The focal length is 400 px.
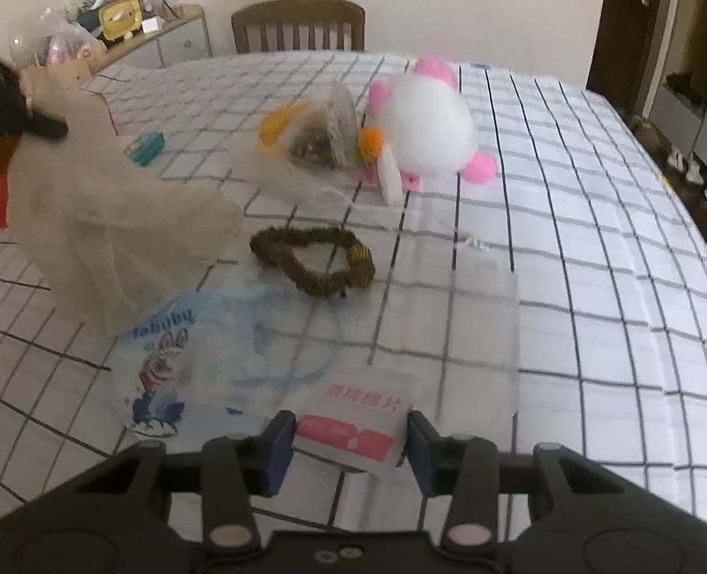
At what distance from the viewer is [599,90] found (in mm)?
2339

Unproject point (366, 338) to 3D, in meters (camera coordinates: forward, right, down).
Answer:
(0.214, 0.007, 0.027)

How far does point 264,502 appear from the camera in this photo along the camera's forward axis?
155 millimetres

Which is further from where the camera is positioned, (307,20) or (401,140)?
(307,20)

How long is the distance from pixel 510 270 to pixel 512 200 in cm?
8.2

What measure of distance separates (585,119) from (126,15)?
1242mm

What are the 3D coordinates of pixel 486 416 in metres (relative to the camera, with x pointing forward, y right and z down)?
(0.180, 0.064, 0.062)

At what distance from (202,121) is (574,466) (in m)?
0.476

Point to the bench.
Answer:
(606, 292)

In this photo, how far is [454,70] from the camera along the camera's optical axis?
1.705ft

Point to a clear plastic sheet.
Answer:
[470, 325]

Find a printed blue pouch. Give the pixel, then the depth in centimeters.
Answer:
(166, 368), 19.3 centimeters

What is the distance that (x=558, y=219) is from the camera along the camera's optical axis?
0.926ft

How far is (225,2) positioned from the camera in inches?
41.94

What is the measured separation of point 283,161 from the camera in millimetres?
300

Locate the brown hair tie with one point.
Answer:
(315, 260)

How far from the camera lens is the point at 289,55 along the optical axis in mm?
588

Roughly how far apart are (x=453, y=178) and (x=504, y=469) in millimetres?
274

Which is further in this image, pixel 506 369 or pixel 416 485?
pixel 506 369

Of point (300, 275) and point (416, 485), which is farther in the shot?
point (300, 275)

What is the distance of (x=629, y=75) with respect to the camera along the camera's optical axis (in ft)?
7.095

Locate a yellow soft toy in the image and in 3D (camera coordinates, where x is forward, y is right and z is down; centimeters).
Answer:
(280, 124), at (31.1, -5.9, -13.5)
